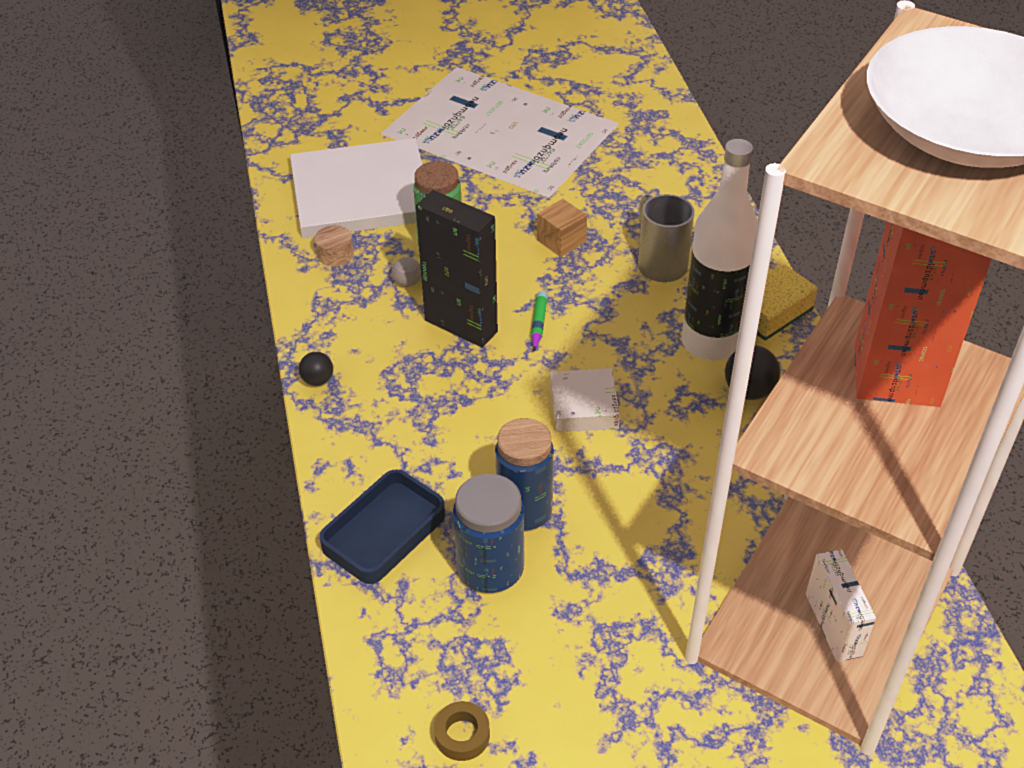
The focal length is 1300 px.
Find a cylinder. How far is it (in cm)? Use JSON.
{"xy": [334, 245], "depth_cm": 175.2}
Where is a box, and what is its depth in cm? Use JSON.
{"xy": [356, 186], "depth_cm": 185.4}
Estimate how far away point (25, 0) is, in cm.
398.6
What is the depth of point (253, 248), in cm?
318.6
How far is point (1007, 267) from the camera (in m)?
3.11
